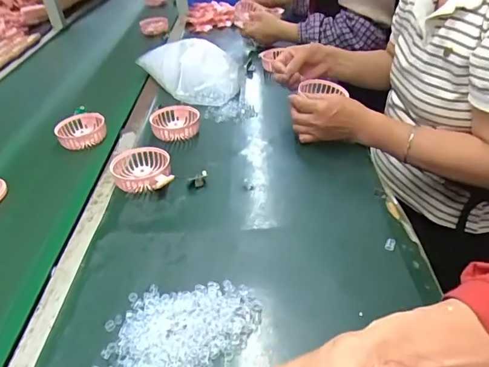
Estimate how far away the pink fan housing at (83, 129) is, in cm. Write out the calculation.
Edges: (53, 131), (106, 131)
Physical size ≈ 9.9 cm
Apparent size = 106 - 53 = 53 px
Focal length ≈ 410 px
Distance from the camera = focal length × physical size / apparent size = 410 × 9.9 / 53 = 76.6 cm
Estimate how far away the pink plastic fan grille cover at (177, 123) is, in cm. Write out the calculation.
Edges: (149, 122), (200, 122)
Physical size ≈ 9.3 cm
Apparent size = 200 - 149 = 51 px
Distance from the camera = focal length × physical size / apparent size = 410 × 9.3 / 51 = 74.8 cm
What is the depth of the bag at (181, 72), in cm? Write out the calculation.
Edges: (136, 63), (237, 63)
Physical size ≈ 22.4 cm
Apparent size = 237 - 136 = 101 px
Distance from the camera = focal length × physical size / apparent size = 410 × 22.4 / 101 = 90.9 cm
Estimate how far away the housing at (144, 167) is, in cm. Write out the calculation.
Edges: (109, 170), (171, 170)
Physical size ≈ 9.5 cm
Apparent size = 171 - 109 = 62 px
Distance from the camera = focal length × physical size / apparent size = 410 × 9.5 / 62 = 62.8 cm
